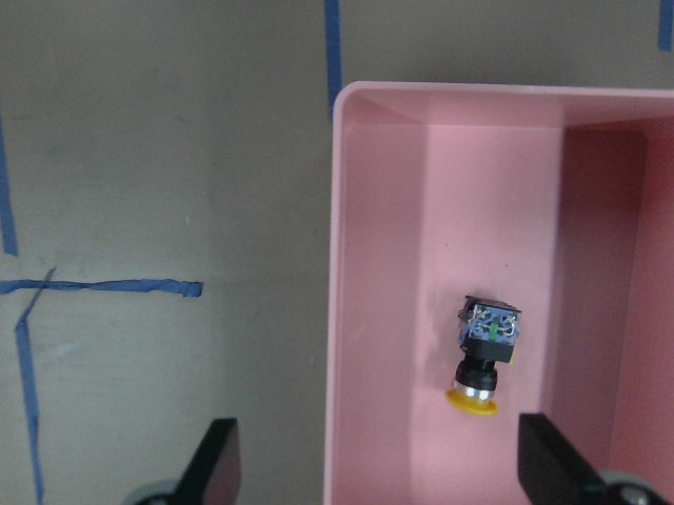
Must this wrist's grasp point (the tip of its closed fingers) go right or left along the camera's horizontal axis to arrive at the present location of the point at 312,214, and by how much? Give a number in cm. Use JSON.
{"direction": "left", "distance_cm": 3.1}

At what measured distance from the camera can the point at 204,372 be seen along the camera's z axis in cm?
36.7

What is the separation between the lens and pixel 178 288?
0.358m

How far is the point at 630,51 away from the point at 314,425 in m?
0.354

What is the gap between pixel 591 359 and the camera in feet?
1.212

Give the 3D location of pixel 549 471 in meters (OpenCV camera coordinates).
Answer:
(0.054, 0.056, 0.125)

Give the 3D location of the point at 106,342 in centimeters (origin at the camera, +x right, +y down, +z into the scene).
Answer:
(-17.1, 6.5, 36.2)

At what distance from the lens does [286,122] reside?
343 mm

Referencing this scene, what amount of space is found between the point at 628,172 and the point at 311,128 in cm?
23.0

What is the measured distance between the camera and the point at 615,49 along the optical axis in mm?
341

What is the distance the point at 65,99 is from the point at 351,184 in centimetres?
20.6

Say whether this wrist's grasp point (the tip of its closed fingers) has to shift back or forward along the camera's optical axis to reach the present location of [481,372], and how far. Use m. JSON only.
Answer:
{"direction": "forward", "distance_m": 0.174}

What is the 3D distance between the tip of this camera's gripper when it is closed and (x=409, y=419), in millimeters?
224

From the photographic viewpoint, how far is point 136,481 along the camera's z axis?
377 millimetres

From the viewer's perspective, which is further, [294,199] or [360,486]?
[360,486]

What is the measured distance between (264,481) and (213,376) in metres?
0.093

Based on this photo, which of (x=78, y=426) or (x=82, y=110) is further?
(x=78, y=426)

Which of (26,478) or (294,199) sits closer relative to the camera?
(294,199)

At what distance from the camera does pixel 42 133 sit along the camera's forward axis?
340 millimetres

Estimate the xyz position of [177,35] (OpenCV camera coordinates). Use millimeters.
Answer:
(-110, -150, 333)

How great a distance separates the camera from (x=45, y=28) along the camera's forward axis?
0.331m

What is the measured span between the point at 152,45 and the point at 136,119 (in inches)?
2.01

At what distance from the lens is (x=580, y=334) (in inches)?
14.44

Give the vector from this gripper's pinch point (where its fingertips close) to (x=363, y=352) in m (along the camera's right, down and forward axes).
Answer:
(0.007, 0.016, 0.203)

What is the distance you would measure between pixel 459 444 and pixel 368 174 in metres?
0.217
